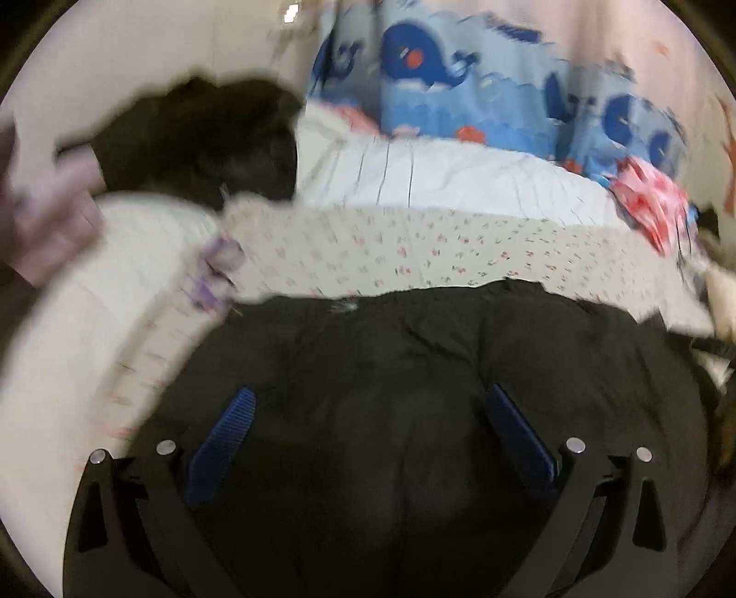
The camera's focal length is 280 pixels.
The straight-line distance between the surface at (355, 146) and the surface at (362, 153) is 1.7 in.
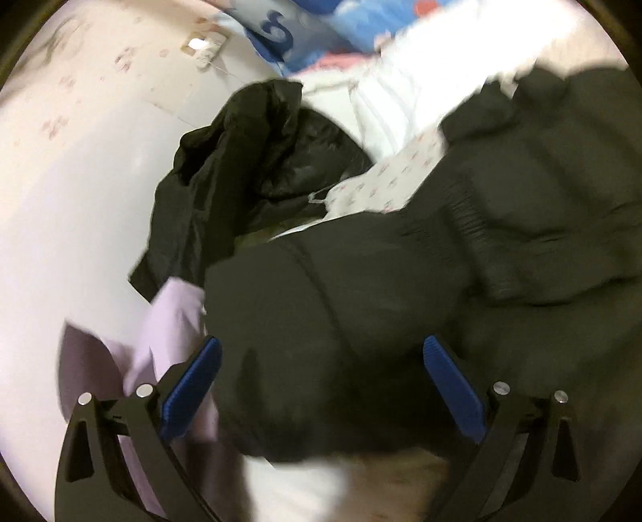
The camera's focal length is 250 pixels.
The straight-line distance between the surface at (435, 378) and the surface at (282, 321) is 3.4 in.
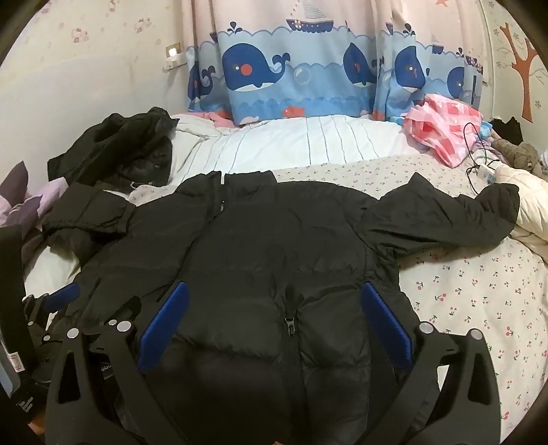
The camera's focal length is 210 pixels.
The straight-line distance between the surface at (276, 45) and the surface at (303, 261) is 35.3 in.
